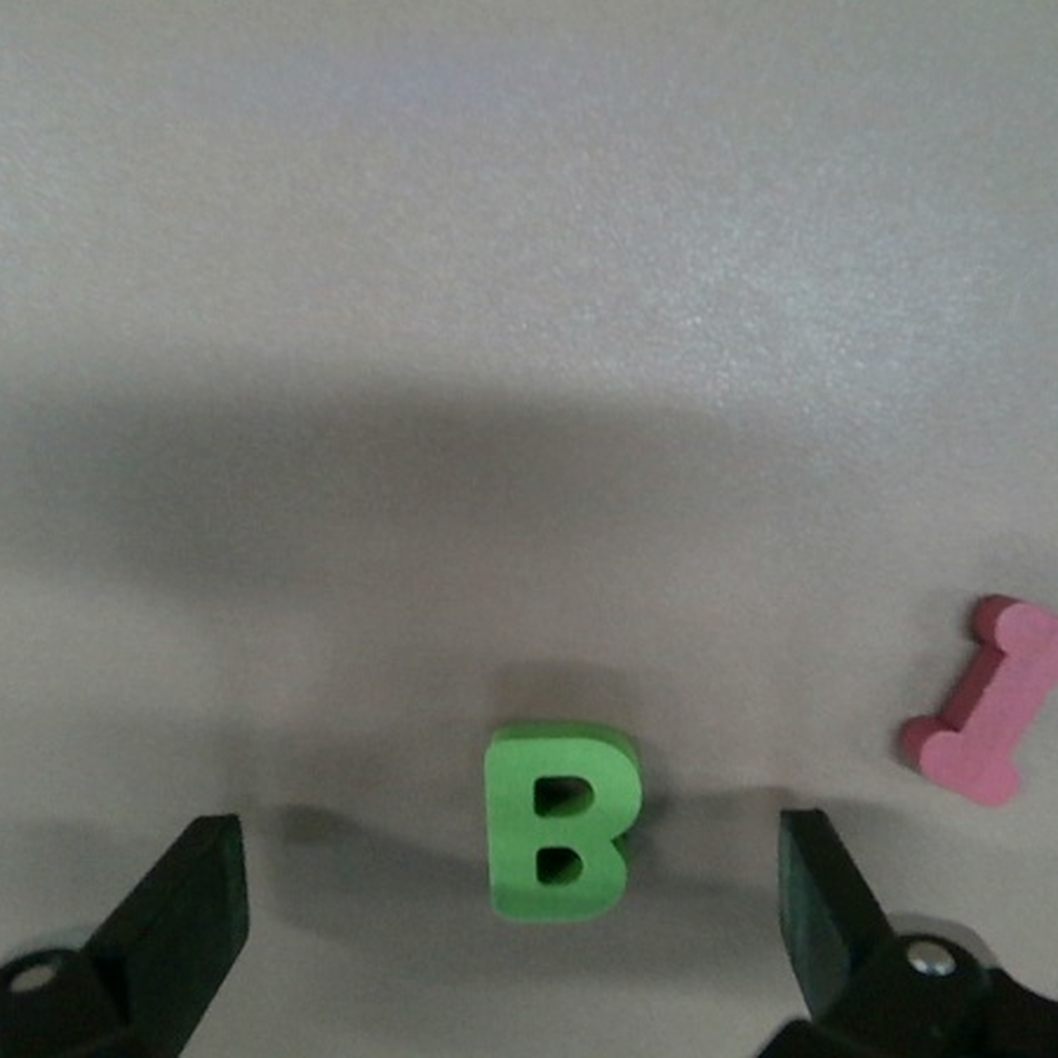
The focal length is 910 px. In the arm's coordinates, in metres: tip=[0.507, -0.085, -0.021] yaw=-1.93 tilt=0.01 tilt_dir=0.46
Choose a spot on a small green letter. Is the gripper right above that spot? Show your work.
Small green letter: pixel (560, 777)
Spot straight below the gripper: (513, 828)
Offset right in the image ~ 0.009 m
Offset up in the image ~ 0.015 m
Image right, in the arm's axes = (cos(yaw), sin(yaw)) = (cos(-1.93), sin(-1.93)) = (-0.352, -0.936)
Image up, in the arm's axes = (-sin(yaw), cos(yaw)) = (0.936, -0.352)
Move = offset right * image right + offset up * image up = 0.009 * (-0.352, -0.936) + 0.015 * (0.936, -0.352) = (0.011, -0.014) m
Target = tip + move = (0.507, -0.085) + (0.011, -0.014) = (0.518, -0.099) m
Length of the move = sqrt(0.011**2 + (-0.014)**2) = 0.018 m
Lined up (within 0.02 m)? 0.018 < 0.02, so yes
